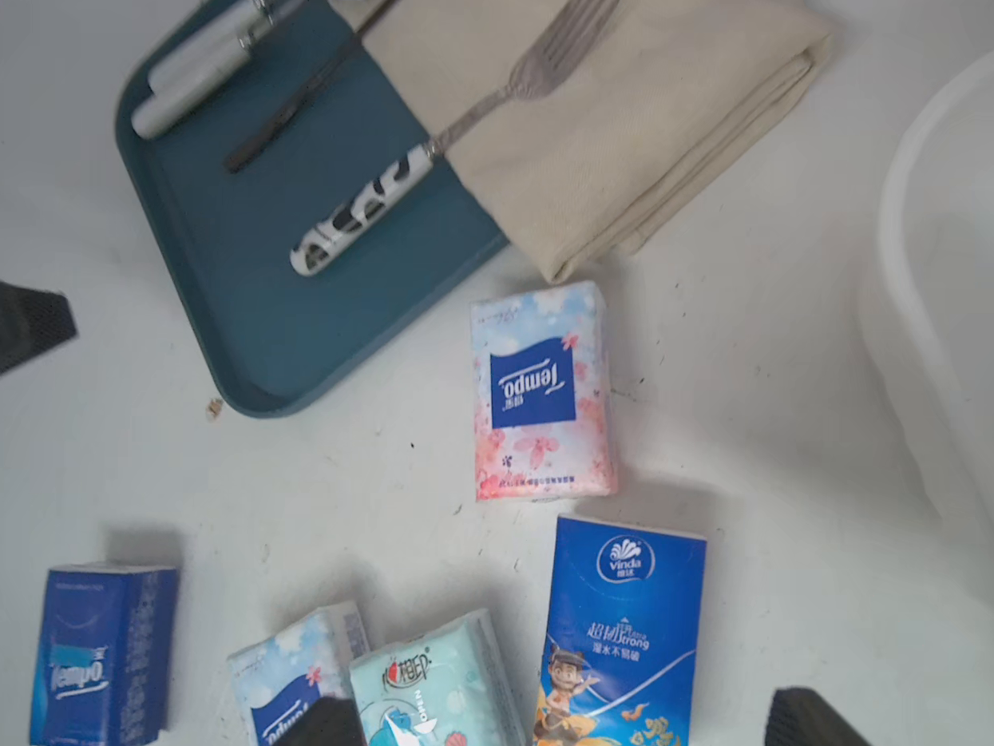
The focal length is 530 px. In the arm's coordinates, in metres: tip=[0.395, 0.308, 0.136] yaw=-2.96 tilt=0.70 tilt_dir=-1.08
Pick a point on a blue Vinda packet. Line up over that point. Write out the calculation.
Blue Vinda packet: at (623, 652)
Where the gripper would land: (601, 615)
Gap right in the picture ≈ 0.007 m
Gap up in the picture ≈ -0.010 m
Picture right, in the arm's axes = (cos(yaw), sin(yaw)) = (cos(-2.96), sin(-2.96)) = (-0.984, -0.181)
Picture up, in the arm's axes = (-sin(yaw), cos(yaw)) = (0.181, -0.984)
Move = gap right × picture right + gap up × picture up = 0.007 × (-0.984, -0.181) + (-0.010) × (0.181, -0.984) = (-0.009, 0.009) m
Goal = tip + move = (0.395, 0.308) + (-0.009, 0.009) = (0.386, 0.317) m
Length of the move = √((-0.009)² + 0.009²) = 0.013 m
Lined up to begin with (within 0.02 m)? 0.013 < 0.02, so yes
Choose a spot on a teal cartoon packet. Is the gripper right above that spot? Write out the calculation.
Teal cartoon packet: at (437, 736)
Where the gripper would land: (601, 615)
Gap right in the picture ≈ -0.058 m
Gap up in the picture ≈ -0.040 m
Picture right, in the arm's axes = (cos(yaw), sin(yaw)) = (cos(-2.96), sin(-2.96)) = (-0.984, -0.181)
Picture up, in the arm's axes = (-sin(yaw), cos(yaw)) = (0.181, -0.984)
Move = gap right × picture right + gap up × picture up = -0.058 × (-0.984, -0.181) + (-0.040) × (0.181, -0.984) = (0.050, 0.050) m
Goal = tip + move = (0.395, 0.308) + (0.050, 0.050) = (0.445, 0.358) m
Length of the move = √(0.050² + 0.050²) = 0.071 m
Lined up (within 0.02 m)? 0.071 ≥ 0.02, so no
